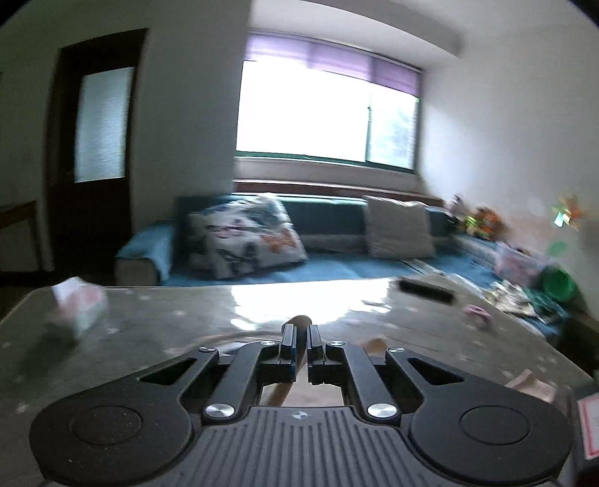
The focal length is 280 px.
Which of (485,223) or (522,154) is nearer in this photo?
(522,154)

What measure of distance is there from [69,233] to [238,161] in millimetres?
1679

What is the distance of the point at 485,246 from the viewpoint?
1878mm

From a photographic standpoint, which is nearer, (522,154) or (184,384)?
(184,384)

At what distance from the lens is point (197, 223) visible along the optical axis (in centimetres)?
156.7

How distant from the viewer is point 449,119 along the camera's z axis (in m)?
2.297

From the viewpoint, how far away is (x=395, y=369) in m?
0.086

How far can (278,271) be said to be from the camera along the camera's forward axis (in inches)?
62.16

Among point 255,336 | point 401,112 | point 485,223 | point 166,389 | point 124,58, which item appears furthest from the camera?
point 401,112

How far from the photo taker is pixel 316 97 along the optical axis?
2.478 m

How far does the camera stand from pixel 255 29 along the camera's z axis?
6.474ft

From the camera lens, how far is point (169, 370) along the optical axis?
8.2cm

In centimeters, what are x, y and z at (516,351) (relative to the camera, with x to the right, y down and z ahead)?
(43.5, 17.7, 42.1)

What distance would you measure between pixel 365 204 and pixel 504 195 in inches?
48.54

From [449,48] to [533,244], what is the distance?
2044 millimetres

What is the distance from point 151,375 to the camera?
7.5 cm

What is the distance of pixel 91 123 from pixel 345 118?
8.180 feet

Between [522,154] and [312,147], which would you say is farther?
[312,147]

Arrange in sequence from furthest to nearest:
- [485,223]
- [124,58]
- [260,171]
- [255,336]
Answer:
[260,171] > [485,223] > [124,58] > [255,336]

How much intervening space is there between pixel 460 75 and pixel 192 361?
124.04 inches

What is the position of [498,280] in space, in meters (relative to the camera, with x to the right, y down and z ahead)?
(1.373, 0.118, 1.596)

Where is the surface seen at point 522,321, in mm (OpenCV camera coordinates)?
(1181, 307, 1121)

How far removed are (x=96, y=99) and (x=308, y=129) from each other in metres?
2.091
